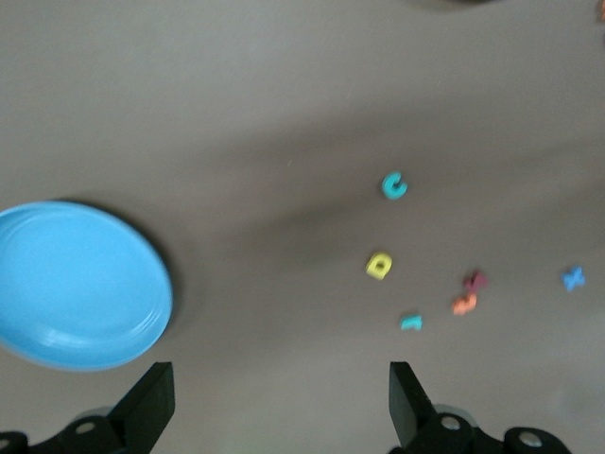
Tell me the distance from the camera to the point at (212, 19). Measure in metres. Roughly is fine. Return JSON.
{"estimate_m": 0.32}
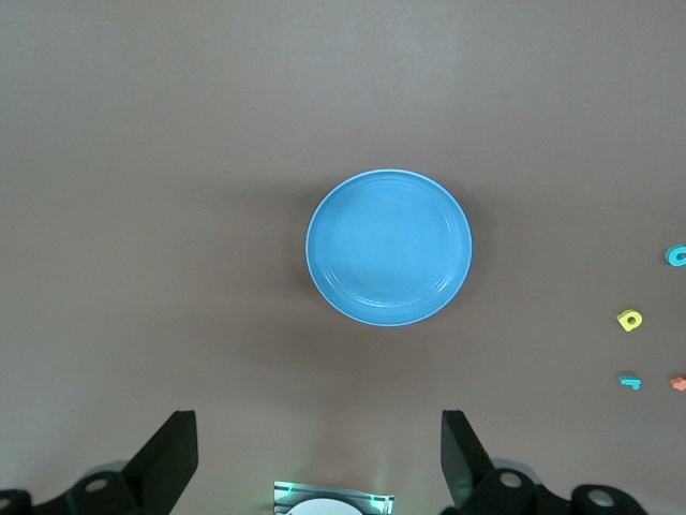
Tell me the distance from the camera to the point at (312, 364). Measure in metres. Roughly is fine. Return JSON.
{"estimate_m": 0.59}
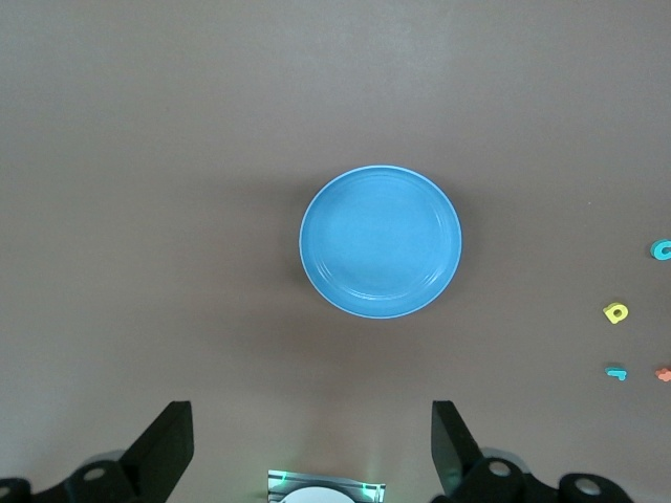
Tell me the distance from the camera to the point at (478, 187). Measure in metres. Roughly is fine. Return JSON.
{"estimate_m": 0.49}
